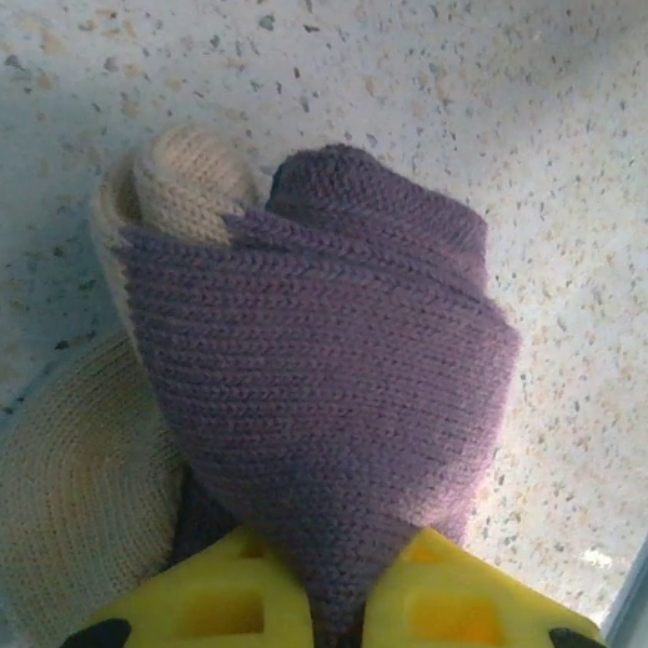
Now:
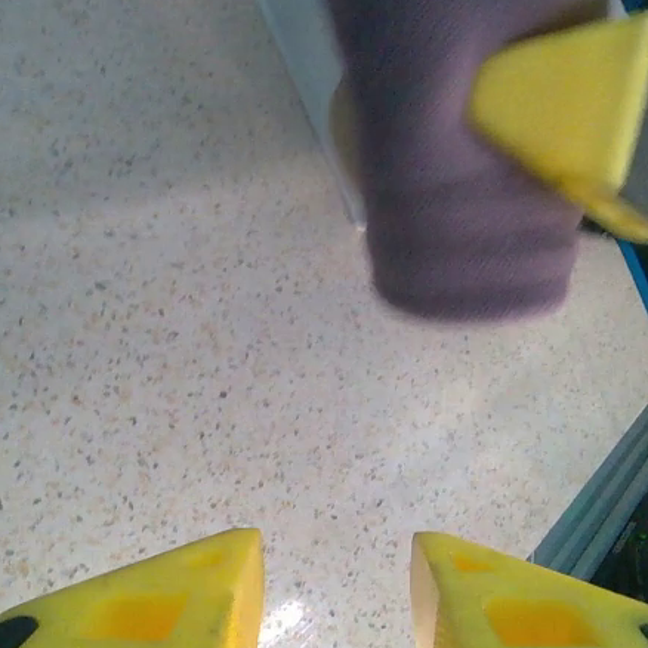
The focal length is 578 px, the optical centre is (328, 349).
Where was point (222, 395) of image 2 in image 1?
hidden
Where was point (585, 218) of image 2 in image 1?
moved
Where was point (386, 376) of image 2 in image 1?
[500, 202]
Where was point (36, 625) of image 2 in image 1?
on the gripper
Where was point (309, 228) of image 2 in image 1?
out of view
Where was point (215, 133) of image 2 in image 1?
out of view
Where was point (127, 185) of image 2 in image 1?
out of view
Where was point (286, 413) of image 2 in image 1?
hidden
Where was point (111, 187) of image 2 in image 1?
out of view
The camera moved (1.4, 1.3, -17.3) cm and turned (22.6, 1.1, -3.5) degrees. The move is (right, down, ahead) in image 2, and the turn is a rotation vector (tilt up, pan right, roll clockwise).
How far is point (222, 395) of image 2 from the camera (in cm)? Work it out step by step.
In image 1: hidden, so can't triangulate
Depth by eye ≈ 27.7 cm
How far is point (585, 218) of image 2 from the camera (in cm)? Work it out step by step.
In image 1: it moved, so can't triangulate
Depth by eye ≈ 15.2 cm
